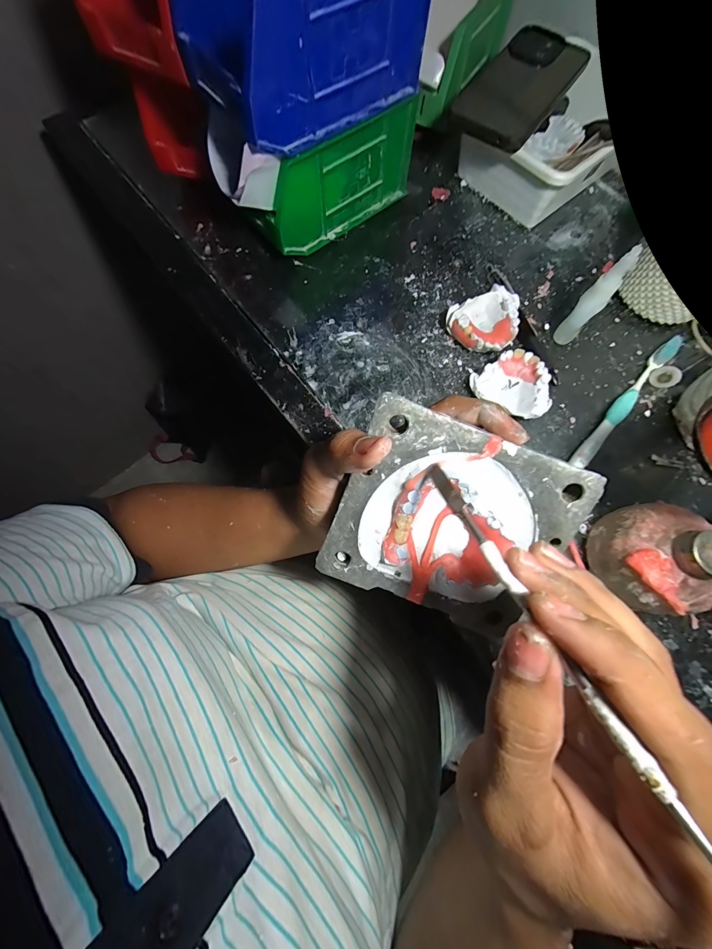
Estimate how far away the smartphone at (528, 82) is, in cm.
33.1
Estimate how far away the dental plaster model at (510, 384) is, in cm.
29.4
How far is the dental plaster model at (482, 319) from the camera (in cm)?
31.3
